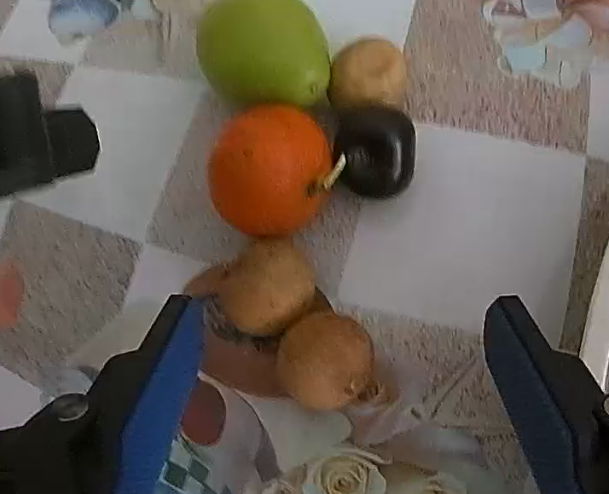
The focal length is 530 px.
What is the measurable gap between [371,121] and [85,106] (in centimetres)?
11.9

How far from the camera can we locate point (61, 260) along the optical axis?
0.569 feet

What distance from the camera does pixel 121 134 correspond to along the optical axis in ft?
0.60

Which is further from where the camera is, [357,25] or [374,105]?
[357,25]

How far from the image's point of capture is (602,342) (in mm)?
103

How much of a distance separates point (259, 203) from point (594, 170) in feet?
0.34

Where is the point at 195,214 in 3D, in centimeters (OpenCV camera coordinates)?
(-3.5, -1.0, 16.8)

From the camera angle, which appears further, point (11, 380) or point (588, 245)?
point (11, 380)

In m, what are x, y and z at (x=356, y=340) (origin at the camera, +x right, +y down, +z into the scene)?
(0.013, 0.023, 0.129)

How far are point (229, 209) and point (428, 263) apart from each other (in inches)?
2.31

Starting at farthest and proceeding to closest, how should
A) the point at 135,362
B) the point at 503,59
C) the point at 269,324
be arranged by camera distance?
the point at 503,59
the point at 269,324
the point at 135,362

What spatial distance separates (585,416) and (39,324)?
0.17 metres

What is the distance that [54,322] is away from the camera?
16.8 centimetres

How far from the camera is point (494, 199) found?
5.88 inches

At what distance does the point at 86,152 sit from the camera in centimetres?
13.5

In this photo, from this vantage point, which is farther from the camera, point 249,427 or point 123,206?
point 123,206

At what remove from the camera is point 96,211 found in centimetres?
17.5

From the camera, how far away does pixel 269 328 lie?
0.447 ft

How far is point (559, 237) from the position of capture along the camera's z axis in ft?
0.47

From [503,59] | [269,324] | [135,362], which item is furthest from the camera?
[503,59]

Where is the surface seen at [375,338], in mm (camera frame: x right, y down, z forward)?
(20, 26, 147)

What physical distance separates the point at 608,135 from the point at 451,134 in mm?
53

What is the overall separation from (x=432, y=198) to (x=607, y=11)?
0.10 m
